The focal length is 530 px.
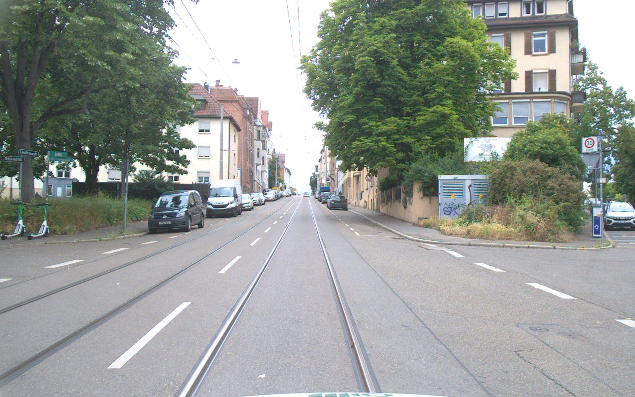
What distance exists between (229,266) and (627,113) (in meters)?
66.3

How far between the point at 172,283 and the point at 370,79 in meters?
23.7

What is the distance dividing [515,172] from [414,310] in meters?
18.4

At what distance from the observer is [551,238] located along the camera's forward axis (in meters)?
19.9

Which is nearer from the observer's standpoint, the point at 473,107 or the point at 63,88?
the point at 63,88

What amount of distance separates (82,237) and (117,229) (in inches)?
178

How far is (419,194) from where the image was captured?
94.0 feet

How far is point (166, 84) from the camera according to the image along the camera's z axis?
2464cm

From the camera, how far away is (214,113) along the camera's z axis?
6322 centimetres

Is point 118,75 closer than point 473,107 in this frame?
Yes

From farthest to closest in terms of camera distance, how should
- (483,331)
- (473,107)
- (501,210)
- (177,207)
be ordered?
(473,107) > (177,207) > (501,210) > (483,331)

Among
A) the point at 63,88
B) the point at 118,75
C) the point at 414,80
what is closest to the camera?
the point at 118,75

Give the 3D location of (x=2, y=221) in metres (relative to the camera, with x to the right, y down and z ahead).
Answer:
(-11.70, 0.92, 19.52)

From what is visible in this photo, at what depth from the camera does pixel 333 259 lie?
44.2 ft

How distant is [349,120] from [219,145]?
3445 cm

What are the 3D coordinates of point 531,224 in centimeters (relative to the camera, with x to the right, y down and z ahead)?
(785, 103, 2009)

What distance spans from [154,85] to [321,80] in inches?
514

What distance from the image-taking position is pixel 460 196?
85.7ft

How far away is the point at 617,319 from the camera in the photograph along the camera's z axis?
283 inches

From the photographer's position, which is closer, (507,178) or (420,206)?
(507,178)

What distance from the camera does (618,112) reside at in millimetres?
63545

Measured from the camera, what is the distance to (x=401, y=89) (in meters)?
31.7

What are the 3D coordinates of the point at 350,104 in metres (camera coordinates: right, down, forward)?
(1.69, -5.28, 32.63)
